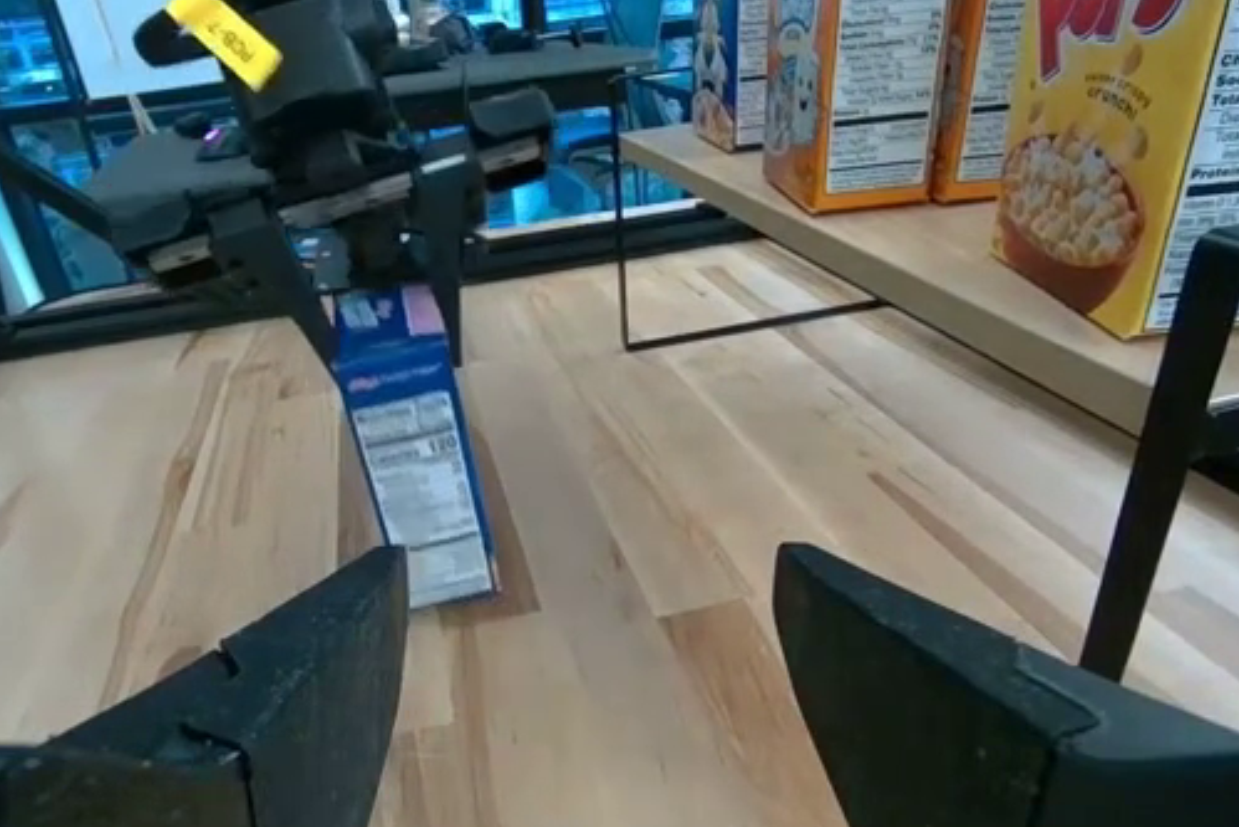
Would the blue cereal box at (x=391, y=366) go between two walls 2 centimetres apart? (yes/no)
No
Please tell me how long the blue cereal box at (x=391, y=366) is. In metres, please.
0.131 metres
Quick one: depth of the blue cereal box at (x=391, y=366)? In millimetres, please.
289 millimetres
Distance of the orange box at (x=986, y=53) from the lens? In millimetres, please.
261 millimetres
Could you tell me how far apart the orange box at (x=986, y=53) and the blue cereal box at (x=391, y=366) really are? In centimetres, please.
22.5 centimetres
